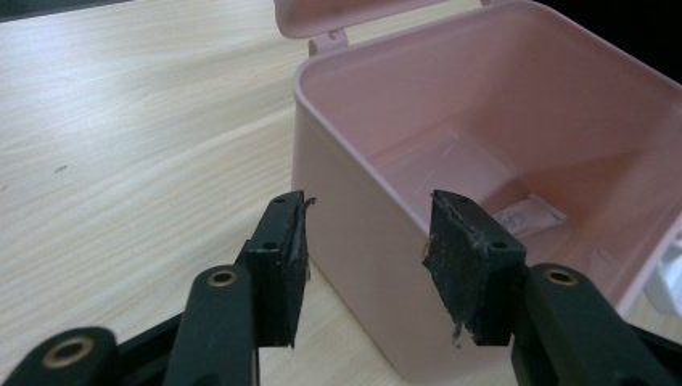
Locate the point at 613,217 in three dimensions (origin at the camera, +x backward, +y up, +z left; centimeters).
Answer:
(-25.4, -1.9, -20.2)

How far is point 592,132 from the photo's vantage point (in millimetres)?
251

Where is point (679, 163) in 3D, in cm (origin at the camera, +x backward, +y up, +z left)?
(-21.3, 1.8, -21.0)

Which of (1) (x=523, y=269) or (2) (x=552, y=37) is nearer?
(1) (x=523, y=269)

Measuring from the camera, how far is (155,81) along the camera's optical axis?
314 millimetres

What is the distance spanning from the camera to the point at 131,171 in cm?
25.6

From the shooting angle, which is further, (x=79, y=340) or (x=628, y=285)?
(x=628, y=285)

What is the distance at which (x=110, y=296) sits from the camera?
0.672ft

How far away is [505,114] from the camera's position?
11.72 inches

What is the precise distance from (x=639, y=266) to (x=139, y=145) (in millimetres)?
312

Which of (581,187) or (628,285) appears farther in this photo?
(581,187)

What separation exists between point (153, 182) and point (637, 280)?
0.277 metres

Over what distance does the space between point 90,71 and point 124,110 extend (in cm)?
6.0

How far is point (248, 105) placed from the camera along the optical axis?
1.040 ft

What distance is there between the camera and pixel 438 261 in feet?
0.313

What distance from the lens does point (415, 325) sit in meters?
0.162

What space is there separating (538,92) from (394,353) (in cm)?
22.2
